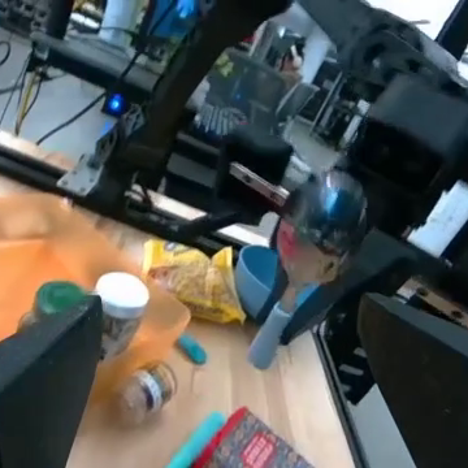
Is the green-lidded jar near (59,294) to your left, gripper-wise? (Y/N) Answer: Y.
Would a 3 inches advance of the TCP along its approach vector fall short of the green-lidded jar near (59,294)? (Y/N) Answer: Y.
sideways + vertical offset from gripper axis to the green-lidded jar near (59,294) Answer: 4.4 inches to the left; 3.6 inches down.
